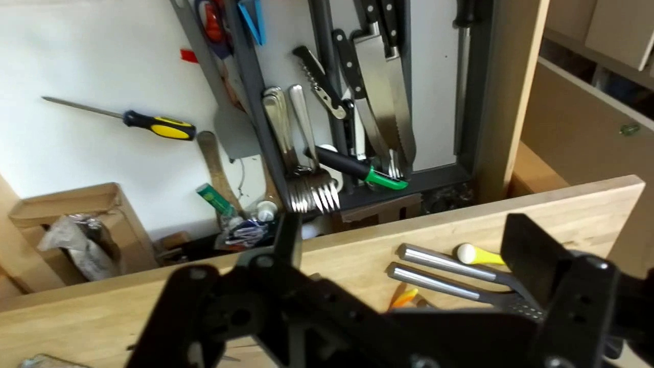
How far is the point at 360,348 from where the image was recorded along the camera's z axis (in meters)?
0.075

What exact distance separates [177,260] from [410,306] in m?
0.415

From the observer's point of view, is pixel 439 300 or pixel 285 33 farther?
pixel 439 300

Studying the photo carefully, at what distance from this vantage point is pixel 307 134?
569 mm

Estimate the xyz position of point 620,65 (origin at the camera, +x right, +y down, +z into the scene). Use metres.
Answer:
(0.733, -0.302, 0.946)

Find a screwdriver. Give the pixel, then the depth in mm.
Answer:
(158, 124), 545 mm

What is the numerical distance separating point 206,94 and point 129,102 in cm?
10.8

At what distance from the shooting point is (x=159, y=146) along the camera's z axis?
583 millimetres

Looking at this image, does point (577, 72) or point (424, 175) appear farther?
point (577, 72)

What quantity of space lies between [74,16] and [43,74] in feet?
0.319

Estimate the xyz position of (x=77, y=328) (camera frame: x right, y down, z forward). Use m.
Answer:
(-0.341, 0.194, 0.508)

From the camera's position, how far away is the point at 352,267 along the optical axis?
52.5 cm

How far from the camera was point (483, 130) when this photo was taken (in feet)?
1.971

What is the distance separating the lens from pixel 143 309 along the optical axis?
50.3 centimetres

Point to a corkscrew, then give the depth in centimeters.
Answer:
[320, 82], 52.7 centimeters

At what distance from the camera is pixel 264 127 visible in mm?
545

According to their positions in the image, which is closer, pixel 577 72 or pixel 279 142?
pixel 279 142

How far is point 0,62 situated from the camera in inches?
19.05

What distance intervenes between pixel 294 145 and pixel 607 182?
458 mm
